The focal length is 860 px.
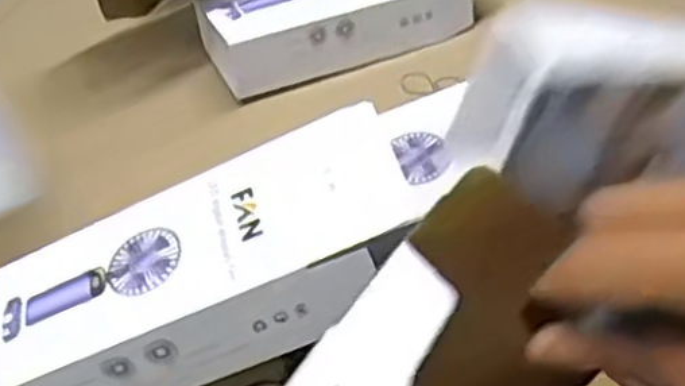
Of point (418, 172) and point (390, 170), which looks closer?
point (390, 170)

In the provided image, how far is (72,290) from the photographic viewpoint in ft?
1.609

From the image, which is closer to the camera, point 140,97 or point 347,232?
point 347,232

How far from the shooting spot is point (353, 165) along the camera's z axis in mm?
477

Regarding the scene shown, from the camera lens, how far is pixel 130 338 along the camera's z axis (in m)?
0.458

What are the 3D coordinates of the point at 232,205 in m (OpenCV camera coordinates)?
(-0.063, 0.007, 0.488)

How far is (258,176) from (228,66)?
22.4 centimetres

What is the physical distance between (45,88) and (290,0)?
0.699ft

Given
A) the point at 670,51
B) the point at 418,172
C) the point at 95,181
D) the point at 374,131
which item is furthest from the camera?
the point at 95,181

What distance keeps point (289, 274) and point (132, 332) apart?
9.0cm

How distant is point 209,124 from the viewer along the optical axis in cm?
71.4

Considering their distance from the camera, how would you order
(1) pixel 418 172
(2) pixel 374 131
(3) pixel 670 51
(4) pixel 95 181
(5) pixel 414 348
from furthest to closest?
(4) pixel 95 181 → (1) pixel 418 172 → (2) pixel 374 131 → (3) pixel 670 51 → (5) pixel 414 348

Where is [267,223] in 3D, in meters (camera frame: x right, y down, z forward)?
(-0.041, 0.017, 0.473)

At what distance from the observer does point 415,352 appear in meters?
0.215

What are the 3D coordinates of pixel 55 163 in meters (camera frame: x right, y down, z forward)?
(-0.222, -0.023, 0.659)

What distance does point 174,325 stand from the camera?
460 mm

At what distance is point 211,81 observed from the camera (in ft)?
2.367

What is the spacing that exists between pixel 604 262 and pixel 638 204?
1.8 centimetres

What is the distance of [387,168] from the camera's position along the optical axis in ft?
1.539

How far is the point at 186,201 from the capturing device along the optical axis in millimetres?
502

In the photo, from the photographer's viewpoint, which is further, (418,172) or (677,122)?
(418,172)

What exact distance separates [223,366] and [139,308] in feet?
0.182

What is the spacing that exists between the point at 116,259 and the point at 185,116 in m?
0.239
